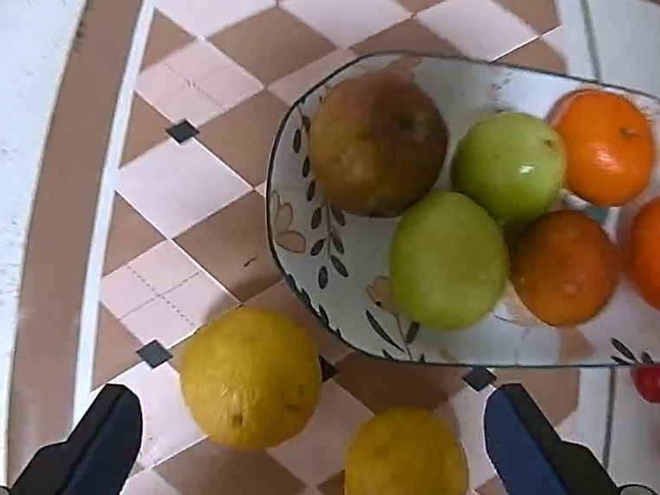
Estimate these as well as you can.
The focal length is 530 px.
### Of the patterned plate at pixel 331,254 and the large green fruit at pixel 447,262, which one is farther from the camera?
The patterned plate is more distant.

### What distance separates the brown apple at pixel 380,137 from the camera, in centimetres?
Maybe 21.7 centimetres.

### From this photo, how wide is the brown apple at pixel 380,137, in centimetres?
It measures about 6.0 centimetres.

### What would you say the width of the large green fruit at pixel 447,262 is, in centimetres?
Maybe 5.1 centimetres.

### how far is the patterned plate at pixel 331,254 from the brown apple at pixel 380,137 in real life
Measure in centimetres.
I'd say 6.9 centimetres.

